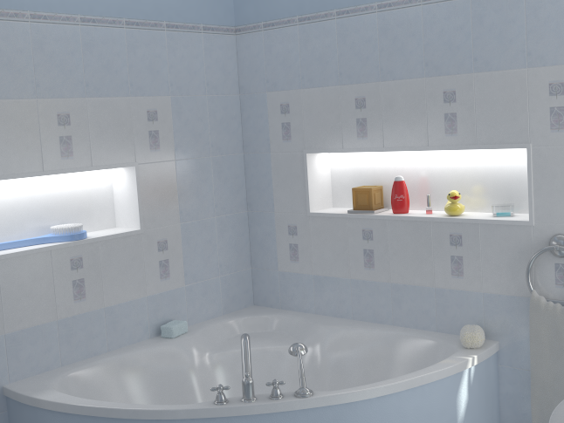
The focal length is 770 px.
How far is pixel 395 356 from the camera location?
375 centimetres

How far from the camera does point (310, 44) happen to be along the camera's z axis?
4002mm

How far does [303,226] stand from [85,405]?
158 centimetres

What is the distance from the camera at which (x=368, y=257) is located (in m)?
3.93

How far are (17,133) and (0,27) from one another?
451mm

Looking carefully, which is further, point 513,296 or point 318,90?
point 318,90

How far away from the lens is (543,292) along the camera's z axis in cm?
332

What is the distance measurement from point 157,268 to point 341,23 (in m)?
1.56

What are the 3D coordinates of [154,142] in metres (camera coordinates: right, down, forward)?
(-0.64, -0.35, 3.96)

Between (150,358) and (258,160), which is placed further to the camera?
(258,160)

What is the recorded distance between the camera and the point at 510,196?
3570mm

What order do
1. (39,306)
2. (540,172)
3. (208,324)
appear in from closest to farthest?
(540,172)
(39,306)
(208,324)

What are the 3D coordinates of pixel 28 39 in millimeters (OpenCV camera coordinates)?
(-1107, -753, 3424)

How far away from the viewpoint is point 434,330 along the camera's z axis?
372cm

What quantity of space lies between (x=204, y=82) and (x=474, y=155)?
1502 millimetres

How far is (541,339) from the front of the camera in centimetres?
328

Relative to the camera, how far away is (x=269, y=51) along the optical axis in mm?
4199

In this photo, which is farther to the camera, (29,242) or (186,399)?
(186,399)

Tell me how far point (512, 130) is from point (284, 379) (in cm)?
168

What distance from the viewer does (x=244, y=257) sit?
446 centimetres

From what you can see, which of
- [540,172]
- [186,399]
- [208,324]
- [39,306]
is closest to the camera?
[540,172]

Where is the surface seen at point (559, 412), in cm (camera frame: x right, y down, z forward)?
(60, 43, 165)

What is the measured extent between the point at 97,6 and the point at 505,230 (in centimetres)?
216
